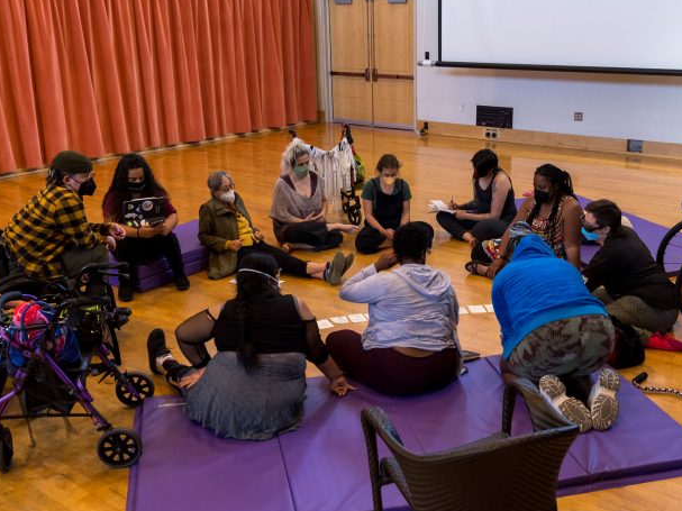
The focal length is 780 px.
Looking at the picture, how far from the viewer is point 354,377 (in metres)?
3.74

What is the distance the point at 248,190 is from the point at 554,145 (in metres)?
4.26

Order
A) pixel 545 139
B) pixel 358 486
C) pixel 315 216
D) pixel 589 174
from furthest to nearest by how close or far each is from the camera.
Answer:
pixel 545 139 → pixel 589 174 → pixel 315 216 → pixel 358 486

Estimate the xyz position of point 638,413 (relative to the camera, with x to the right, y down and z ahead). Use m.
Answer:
(1.32, 0.70, 3.40)

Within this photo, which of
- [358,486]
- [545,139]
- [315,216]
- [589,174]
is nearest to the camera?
[358,486]

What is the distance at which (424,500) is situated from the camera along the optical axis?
211 cm

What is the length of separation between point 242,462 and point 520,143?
7.93 meters

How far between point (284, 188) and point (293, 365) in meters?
2.76

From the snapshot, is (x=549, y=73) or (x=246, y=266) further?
(x=549, y=73)

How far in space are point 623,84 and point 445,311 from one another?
6782 mm

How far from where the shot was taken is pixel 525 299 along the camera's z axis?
130 inches

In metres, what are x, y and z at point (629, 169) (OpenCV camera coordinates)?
(3.22, -0.97, 8.58)

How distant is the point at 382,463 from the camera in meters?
2.51

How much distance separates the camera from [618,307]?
4.08 metres

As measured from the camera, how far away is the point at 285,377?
324cm

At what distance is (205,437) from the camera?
3.37 m

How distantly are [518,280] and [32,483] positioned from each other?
2.16 m

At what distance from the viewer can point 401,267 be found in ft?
11.2

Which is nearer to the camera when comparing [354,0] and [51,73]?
[51,73]

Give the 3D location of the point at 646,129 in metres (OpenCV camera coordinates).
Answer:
(3.62, -1.49, 9.09)

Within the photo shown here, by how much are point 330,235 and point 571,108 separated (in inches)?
197

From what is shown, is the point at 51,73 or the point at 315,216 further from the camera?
the point at 51,73

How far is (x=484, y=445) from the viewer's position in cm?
208
